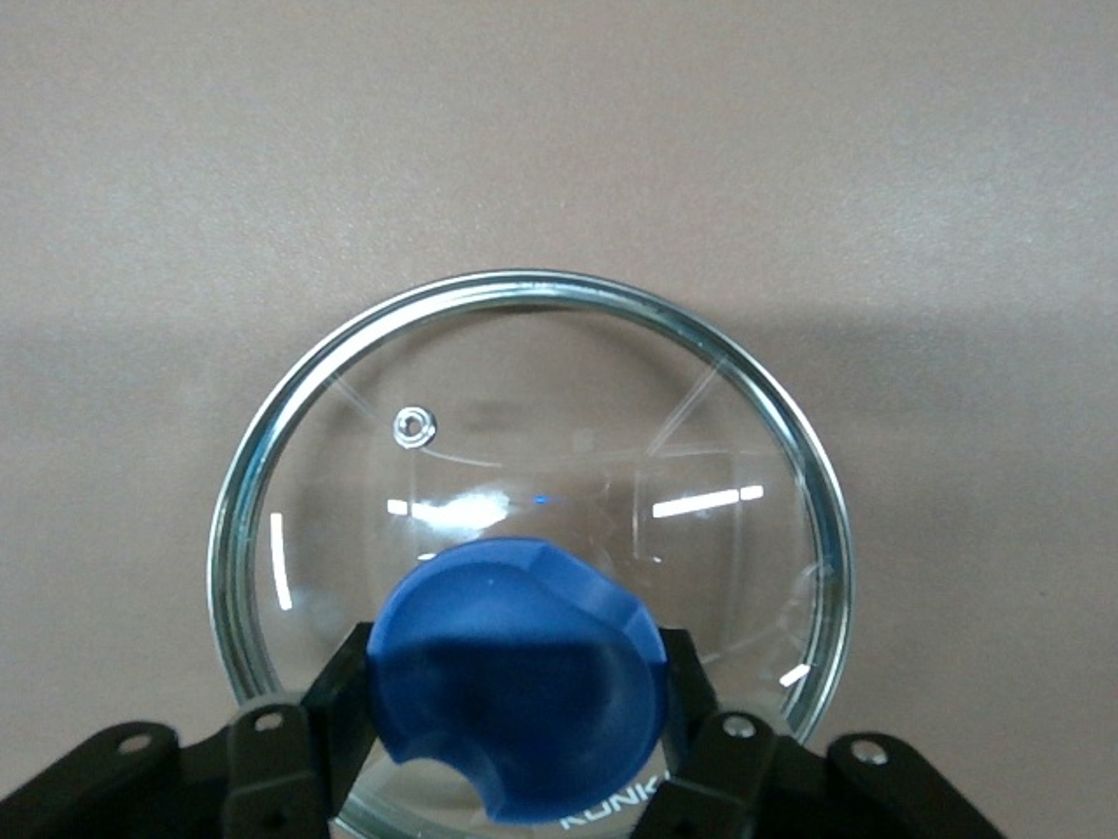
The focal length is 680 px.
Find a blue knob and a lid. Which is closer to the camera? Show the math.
Blue knob: pixel (517, 668), depth ≈ 12.8 cm
Lid: pixel (565, 409), depth ≈ 19.8 cm
Compare the depths: 12.8 < 19.8
Closer: blue knob
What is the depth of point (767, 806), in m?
0.097
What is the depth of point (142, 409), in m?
0.206
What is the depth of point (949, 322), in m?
0.202
